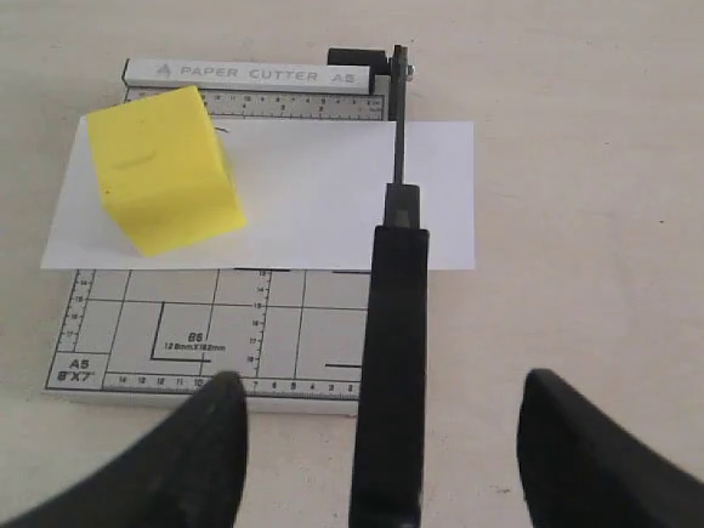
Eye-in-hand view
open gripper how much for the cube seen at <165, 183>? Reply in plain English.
63 mm or so.
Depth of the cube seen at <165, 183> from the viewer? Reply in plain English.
About 304 mm from the camera.
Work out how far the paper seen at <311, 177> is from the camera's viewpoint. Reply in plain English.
That's 373 mm.
